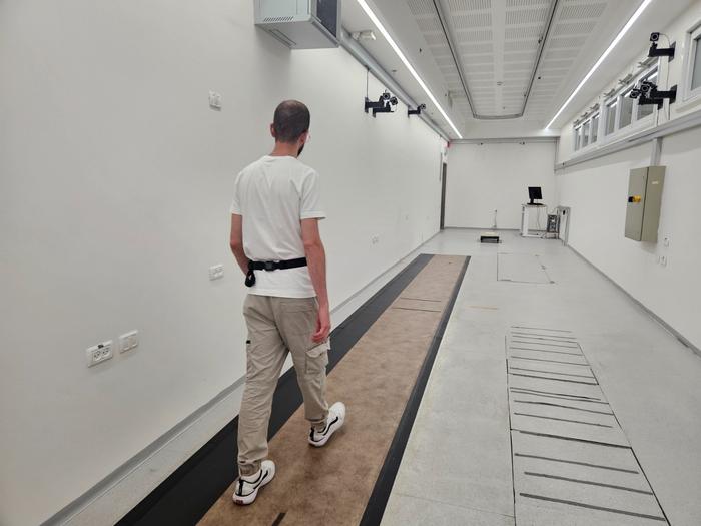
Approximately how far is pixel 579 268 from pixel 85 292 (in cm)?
746

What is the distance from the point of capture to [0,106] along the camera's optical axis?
1454 mm

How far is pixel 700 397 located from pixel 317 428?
2.52m

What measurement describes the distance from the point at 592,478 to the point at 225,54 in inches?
118

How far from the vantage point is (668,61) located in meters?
4.43

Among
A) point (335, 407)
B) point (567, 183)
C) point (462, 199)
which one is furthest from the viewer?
point (462, 199)

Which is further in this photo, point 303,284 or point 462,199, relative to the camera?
point 462,199

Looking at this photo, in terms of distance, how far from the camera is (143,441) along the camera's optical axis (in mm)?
2133

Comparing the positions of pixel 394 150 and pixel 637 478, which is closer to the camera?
pixel 637 478

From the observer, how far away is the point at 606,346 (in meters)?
3.71

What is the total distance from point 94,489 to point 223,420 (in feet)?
2.45

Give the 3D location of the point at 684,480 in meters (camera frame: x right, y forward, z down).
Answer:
(1.55, 2.00, 1.01)

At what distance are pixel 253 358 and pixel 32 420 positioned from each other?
2.73 ft

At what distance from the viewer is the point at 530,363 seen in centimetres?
335

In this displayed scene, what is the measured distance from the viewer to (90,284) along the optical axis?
1.82 meters

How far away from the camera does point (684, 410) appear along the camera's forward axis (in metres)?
2.64

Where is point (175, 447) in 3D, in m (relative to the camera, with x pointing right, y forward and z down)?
(-0.91, 2.25, 0.96)

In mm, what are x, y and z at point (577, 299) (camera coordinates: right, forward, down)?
(2788, 5289, 443)

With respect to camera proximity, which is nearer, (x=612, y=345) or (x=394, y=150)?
(x=612, y=345)

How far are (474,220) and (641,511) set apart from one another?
1288cm

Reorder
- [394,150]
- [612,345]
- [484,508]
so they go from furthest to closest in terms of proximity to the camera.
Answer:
[394,150]
[612,345]
[484,508]

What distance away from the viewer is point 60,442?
1.72 meters

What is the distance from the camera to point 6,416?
152 centimetres
